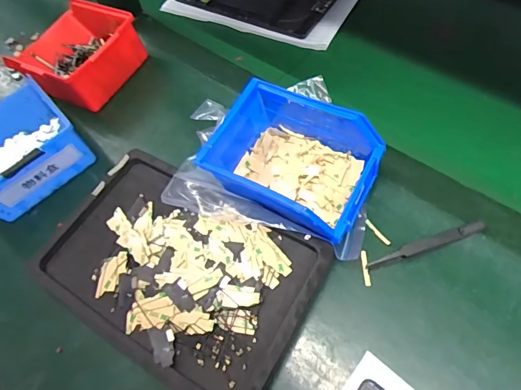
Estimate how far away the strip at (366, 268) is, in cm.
35.4
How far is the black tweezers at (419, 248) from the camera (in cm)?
35.5
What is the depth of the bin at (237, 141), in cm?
38.4
